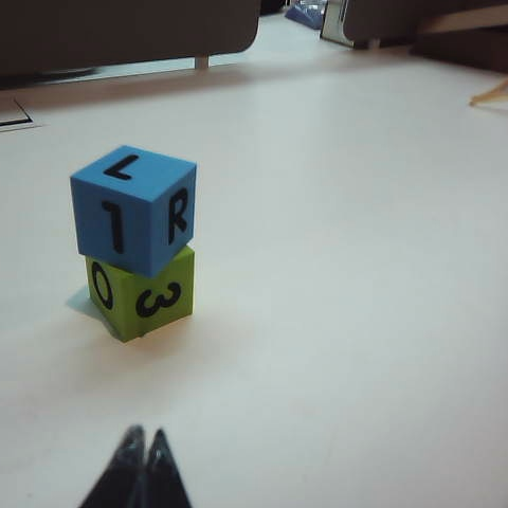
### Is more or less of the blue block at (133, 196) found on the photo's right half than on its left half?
less

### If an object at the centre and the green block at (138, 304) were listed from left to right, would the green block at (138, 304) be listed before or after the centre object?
before

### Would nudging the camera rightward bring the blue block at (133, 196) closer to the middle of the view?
no

